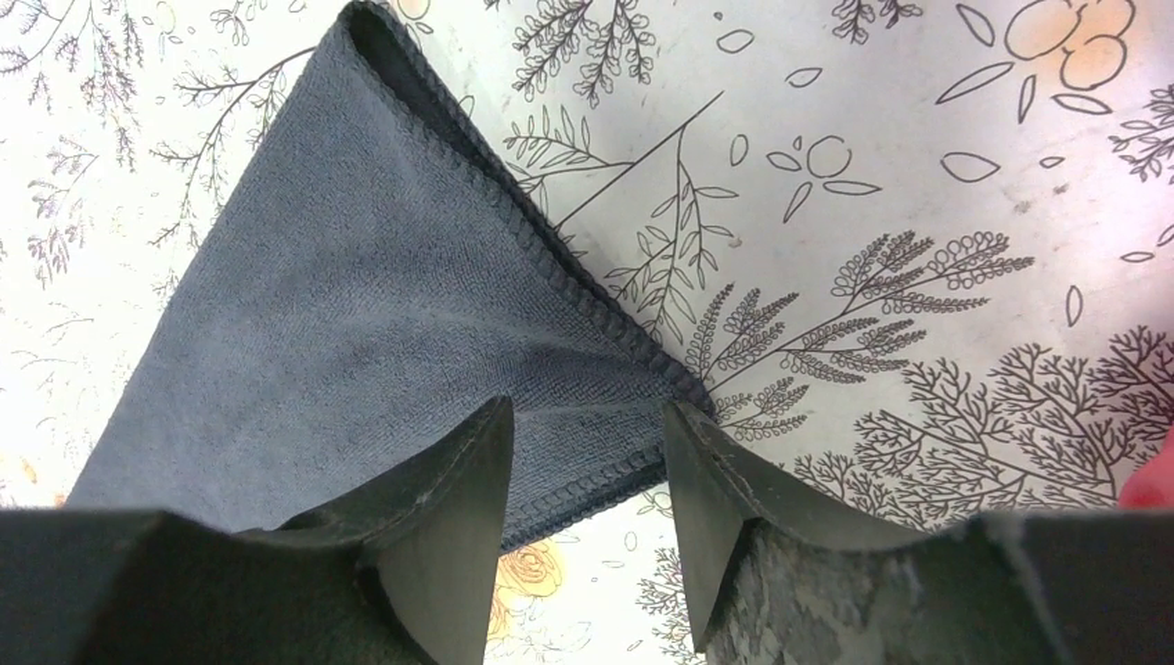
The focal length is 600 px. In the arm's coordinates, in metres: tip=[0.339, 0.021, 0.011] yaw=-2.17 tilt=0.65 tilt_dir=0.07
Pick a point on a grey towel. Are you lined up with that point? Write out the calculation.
Grey towel: at (385, 301)
Going straight down, the gripper lands at: (601, 396)
Offset right in the image: about -0.069 m
Offset up in the image: about 0.017 m
Image right, in the arm's axes = (cos(yaw), sin(yaw)) = (cos(-2.17), sin(-2.17)) = (-0.564, -0.826)
Image up, in the arm's axes = (-sin(yaw), cos(yaw)) = (0.826, -0.564)
Move = offset right * image right + offset up * image up = -0.069 * (-0.564, -0.826) + 0.017 * (0.826, -0.564) = (0.053, 0.047) m
New position = tip + move = (0.339, 0.021) + (0.053, 0.047) = (0.392, 0.068) m
Length of the move = sqrt(0.053^2 + 0.047^2) = 0.071 m
Lined up (within 0.02 m)? 0.071 >= 0.02, so no
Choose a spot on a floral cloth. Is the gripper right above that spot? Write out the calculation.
Floral cloth: at (853, 180)
Going straight down, the gripper lands at: (601, 396)
Offset right in the image: about 0.052 m
Offset up in the image: about 0.057 m
Image right, in the arm's axes = (cos(yaw), sin(yaw)) = (cos(-2.17), sin(-2.17)) = (-0.564, -0.826)
Image up, in the arm's axes = (-sin(yaw), cos(yaw)) = (0.826, -0.564)
Move = offset right * image right + offset up * image up = 0.052 * (-0.564, -0.826) + 0.057 * (0.826, -0.564) = (0.018, -0.075) m
New position = tip + move = (0.339, 0.021) + (0.018, -0.075) = (0.357, -0.054) m
Length of the move = sqrt(0.018^2 + (-0.075)^2) = 0.077 m
Lined up (within 0.02 m)? 0.077 >= 0.02, so no
